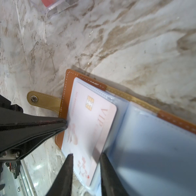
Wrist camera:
How much farther forward along the tool axis is the pale pink VIP credit card seen at (90,125) than the fingertips, in inches? Use a full sentence. Answer: In the gripper's forward direction, the gap from the tips to the pale pink VIP credit card seen at (90,125) measures 0.7in.
Give the horizontal offset in the image from the fingertips to the pale pink VIP credit card seen at (90,125). Use inches. Use a full sentence. Answer: Laterally, the pale pink VIP credit card seen at (90,125) lies away from the gripper tips by 0.2in right.
